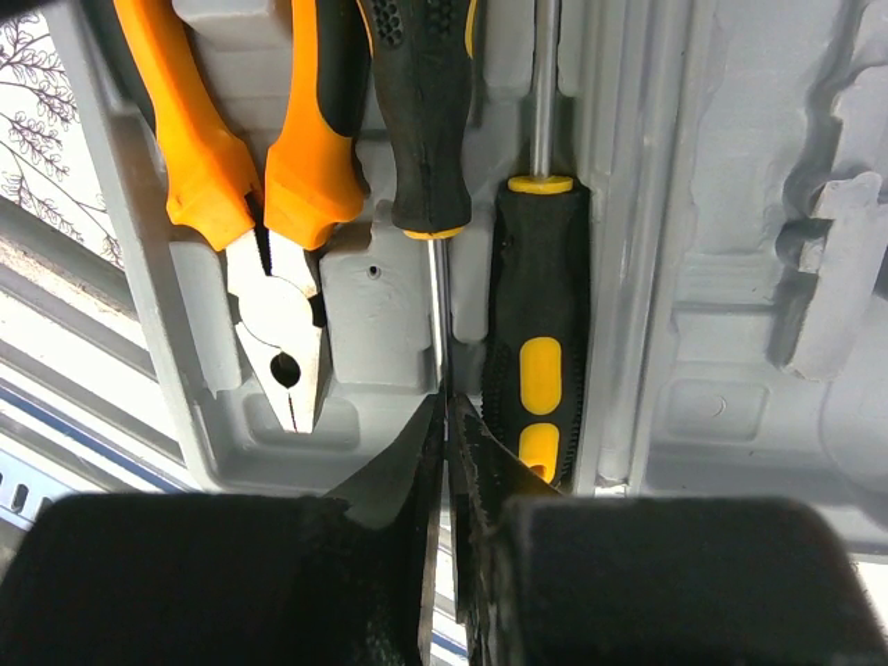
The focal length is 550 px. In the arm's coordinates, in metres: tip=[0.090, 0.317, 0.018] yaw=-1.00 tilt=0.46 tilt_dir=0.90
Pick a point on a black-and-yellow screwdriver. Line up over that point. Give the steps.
Black-and-yellow screwdriver: at (537, 336)
Going straight down, the gripper lands at: (453, 385)
Error right in the picture ≈ 0.023 m
Error up in the picture ≈ 0.028 m
Picture right, in the arm's axes = (cos(yaw), sin(yaw)) = (cos(-1.00), sin(-1.00)) = (0.540, -0.841)
Picture up, in the arm's axes = (-sin(yaw), cos(yaw)) = (0.841, 0.540)
Move = error right × picture right + error up × picture up = 0.023 × (0.540, -0.841) + 0.028 × (0.841, 0.540) = (0.036, -0.004) m
New position = tip + move = (0.090, 0.317) + (0.036, -0.004) = (0.126, 0.313) m
Distance to move = √(0.036² + (-0.004)²) = 0.036 m
Already lined up (within 0.02 m)? 0.036 ≥ 0.02, so no
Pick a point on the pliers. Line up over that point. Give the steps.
Pliers: at (269, 229)
Going straight down, the gripper lands at: (453, 385)
Error right in the picture ≈ -0.041 m
Error up in the picture ≈ 0.050 m
Picture right, in the arm's axes = (cos(yaw), sin(yaw)) = (cos(-1.00), sin(-1.00)) = (0.540, -0.841)
Picture up, in the arm's axes = (-sin(yaw), cos(yaw)) = (0.841, 0.540)
Move = error right × picture right + error up × picture up = -0.041 × (0.540, -0.841) + 0.050 × (0.841, 0.540) = (0.020, 0.061) m
New position = tip + move = (0.090, 0.317) + (0.020, 0.061) = (0.110, 0.378) m
Distance to move = √(0.020² + 0.061²) = 0.064 m
Already lined up (within 0.02 m)? 0.064 ≥ 0.02, so no
